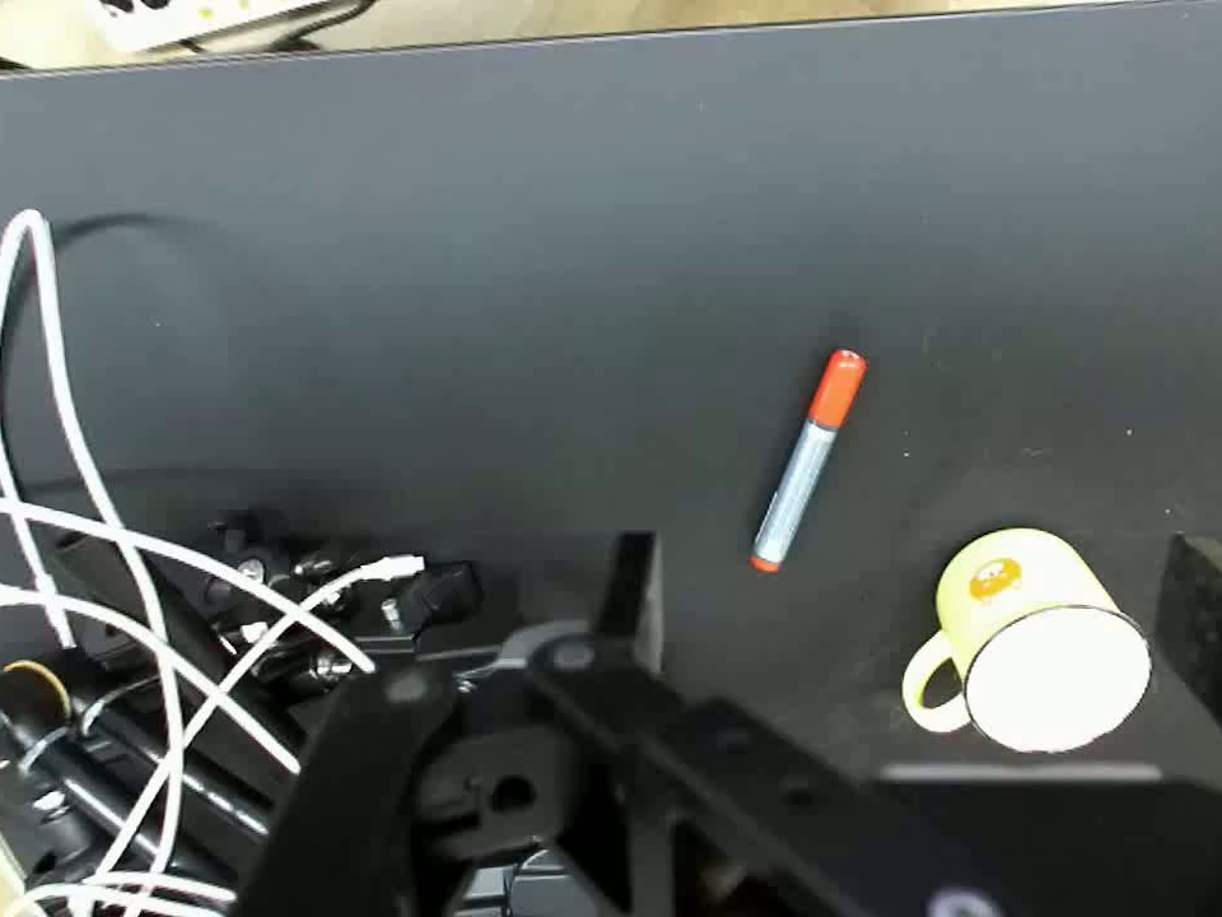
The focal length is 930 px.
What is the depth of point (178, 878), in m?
0.45
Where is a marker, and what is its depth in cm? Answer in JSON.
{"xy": [847, 367], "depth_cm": 46.1}
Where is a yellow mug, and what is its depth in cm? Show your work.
Pixel: (1045, 647)
Edges: (937, 612), (1145, 690)
Size in the image = sqrt((1145 - 937)^2 + (690 - 612)^2) = 222 px
Actual size: about 11.0 cm
Distance from the camera = focal length * actual size / size in the image = 930 * 11.0 / 222 = 46.1 cm
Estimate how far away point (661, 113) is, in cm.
42.1
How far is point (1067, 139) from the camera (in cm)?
43.5
